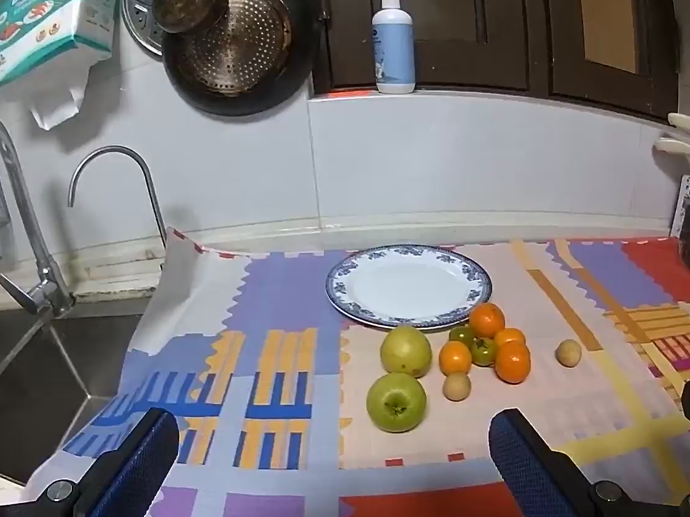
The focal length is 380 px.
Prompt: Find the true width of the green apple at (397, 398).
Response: roughly 49 millimeters

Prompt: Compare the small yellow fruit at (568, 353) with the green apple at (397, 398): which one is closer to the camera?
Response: the green apple

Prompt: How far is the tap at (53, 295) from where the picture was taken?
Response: roughly 546 millimeters

